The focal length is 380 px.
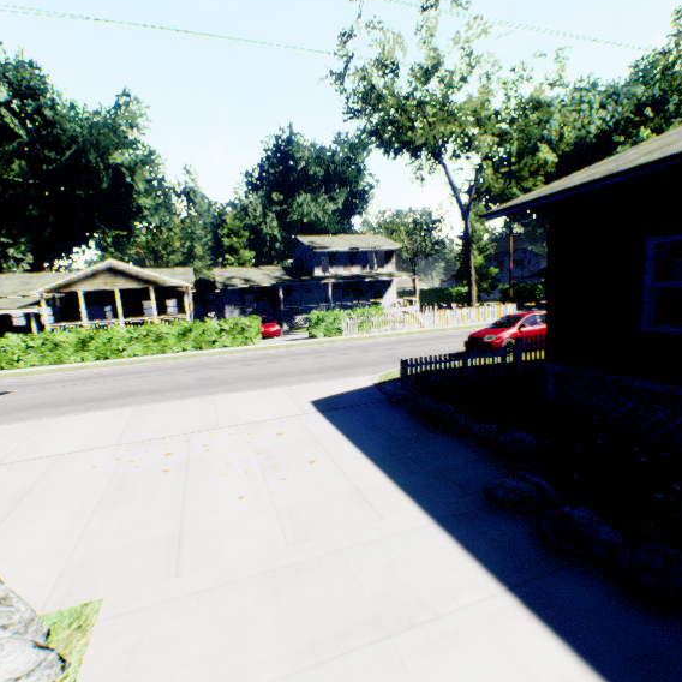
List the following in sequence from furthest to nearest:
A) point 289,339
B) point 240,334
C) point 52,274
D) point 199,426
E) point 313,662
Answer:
point 52,274 > point 289,339 > point 240,334 > point 199,426 > point 313,662

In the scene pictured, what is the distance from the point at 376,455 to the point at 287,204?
198ft

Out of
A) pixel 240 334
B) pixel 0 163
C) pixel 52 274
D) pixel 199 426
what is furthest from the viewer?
pixel 0 163

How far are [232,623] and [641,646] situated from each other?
347 centimetres

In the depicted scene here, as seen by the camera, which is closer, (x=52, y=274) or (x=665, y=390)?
(x=665, y=390)

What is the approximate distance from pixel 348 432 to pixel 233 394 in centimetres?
533

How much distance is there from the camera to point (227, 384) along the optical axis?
45.0ft

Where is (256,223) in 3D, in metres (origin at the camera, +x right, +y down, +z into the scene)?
(-12.88, -17.72, 59.34)

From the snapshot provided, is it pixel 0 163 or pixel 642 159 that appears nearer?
pixel 642 159

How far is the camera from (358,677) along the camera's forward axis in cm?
288

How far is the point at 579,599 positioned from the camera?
347 centimetres

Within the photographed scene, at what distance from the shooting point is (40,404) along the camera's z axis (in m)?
12.7

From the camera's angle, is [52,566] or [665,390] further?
[665,390]

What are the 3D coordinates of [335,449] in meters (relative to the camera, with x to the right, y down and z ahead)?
(-0.11, 2.11, 7.34)

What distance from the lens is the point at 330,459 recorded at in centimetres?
692

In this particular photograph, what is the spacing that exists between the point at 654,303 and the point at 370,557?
9.93m

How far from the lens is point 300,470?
6561 mm

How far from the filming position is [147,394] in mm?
13007

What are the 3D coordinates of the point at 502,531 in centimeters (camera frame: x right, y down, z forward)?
(195, 231, 454)

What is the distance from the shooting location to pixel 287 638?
3275 millimetres

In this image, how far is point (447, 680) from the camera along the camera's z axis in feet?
9.25

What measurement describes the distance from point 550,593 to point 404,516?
184 cm

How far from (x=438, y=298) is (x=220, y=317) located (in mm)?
37604
